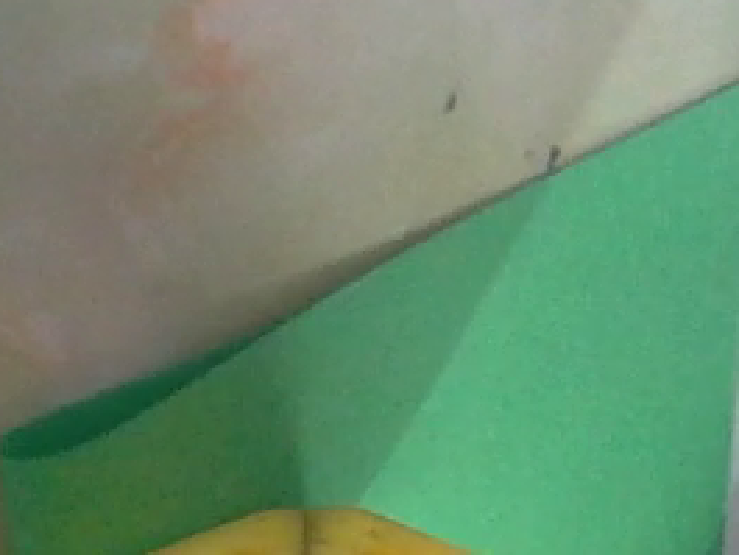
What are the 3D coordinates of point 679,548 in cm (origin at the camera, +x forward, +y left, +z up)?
(15.4, -4.1, -3.6)

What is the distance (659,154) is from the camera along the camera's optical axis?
12.0cm

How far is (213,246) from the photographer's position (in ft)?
0.265

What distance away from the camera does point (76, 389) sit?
0.076 meters

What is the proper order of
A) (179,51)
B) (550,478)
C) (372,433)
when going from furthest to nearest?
(550,478) > (372,433) > (179,51)

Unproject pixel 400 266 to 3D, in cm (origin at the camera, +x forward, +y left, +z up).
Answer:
(9.6, -0.2, 0.1)

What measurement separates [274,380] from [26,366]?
22 mm

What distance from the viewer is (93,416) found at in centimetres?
7.8

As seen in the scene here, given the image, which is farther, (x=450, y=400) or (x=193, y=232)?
(x=450, y=400)

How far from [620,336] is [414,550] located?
0.167 ft

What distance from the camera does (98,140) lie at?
0.232 ft

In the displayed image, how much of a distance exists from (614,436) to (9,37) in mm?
91

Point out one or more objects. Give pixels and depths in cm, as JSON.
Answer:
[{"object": "paper", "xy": [517, 380], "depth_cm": 11.4}]

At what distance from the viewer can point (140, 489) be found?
83mm

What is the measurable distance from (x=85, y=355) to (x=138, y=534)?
16 mm

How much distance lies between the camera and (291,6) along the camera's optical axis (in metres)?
0.078

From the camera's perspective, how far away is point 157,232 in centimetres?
7.7
